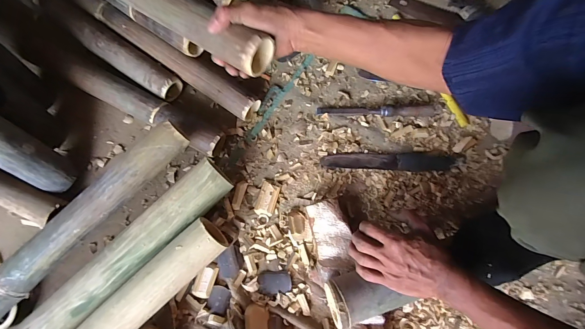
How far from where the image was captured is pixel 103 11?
0.66 meters

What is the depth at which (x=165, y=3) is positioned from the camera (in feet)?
1.48

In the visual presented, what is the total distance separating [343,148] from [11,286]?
0.62 metres

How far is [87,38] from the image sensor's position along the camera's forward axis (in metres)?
0.66

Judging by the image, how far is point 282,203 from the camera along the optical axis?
0.62 meters

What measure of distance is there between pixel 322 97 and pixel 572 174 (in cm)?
52.1

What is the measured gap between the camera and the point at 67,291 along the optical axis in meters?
0.52

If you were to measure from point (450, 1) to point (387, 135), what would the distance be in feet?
1.17

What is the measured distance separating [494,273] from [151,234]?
1.808 feet

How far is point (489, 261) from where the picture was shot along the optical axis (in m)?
0.48

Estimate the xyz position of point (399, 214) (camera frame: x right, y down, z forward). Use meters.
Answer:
(0.171, 0.081, 0.502)

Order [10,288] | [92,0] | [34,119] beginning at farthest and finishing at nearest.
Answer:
[92,0] → [34,119] → [10,288]

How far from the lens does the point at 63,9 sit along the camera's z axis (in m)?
0.67

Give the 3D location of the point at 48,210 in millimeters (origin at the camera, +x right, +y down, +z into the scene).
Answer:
(-451, 86, 579)

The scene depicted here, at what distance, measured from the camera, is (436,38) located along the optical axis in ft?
1.29

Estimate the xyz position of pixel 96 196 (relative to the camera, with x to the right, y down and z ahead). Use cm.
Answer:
(-32.6, 5.3, 52.0)

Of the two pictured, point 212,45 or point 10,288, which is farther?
point 10,288

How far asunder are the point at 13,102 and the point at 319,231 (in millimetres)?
586

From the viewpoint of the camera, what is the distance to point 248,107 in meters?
0.62

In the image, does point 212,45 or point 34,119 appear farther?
point 34,119

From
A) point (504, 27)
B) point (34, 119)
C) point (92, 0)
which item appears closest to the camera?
point (504, 27)

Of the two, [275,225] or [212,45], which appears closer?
[212,45]

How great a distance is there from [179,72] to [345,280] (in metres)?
0.51
